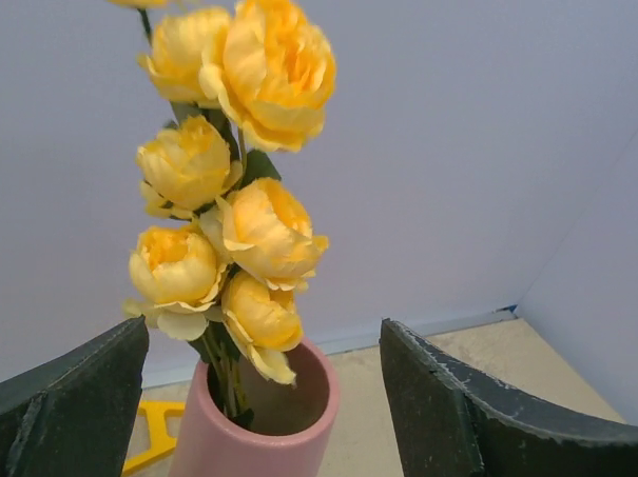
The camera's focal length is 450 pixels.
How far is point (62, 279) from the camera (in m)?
0.460
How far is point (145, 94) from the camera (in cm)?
38.6
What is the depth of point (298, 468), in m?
0.256
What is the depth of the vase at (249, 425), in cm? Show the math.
True size ~ 8.3 cm
Opposite edges: (186, 410), (326, 444)
Size in pixels = sqrt((326 - 186)**2 + (444 - 410)**2) = 144 px
Depth = focal length * true size / size in pixels = 450 * 8.3 / 144 = 25.9 cm
